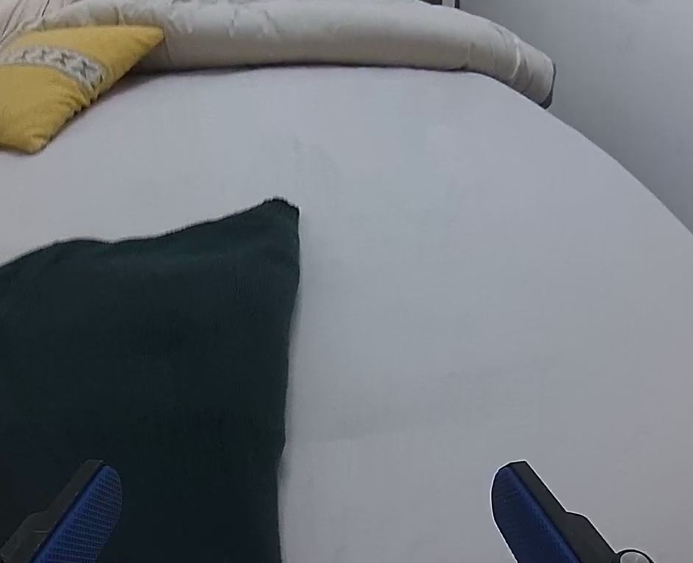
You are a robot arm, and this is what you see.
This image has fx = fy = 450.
At what distance from the camera does the spot at <348, 121> appear?
Answer:
60.7 centimeters
How much more distant from the viewpoint is the spot at <445, 157> than the spot at <55, 546>?
Answer:
45.9 centimeters
does the spot at <162, 484> sit further than 10 centimeters away from the lens
Answer yes or no.
Answer:
yes
distance from camera to the spot at <334, 122>?
Answer:
60.2 centimeters
please estimate depth for the spot at <386, 229>
Answer:
40.0 centimeters
Say the depth of the spot at <40, 521>.
Answer:
7.0 centimeters
Distance between the spot at <55, 546> and the spot at <386, 229> please
Answer:
36.1 centimeters
What's the length of the vector from the spot at <40, 521> to the spot at <334, 122>?
Answer:
59.9 centimeters
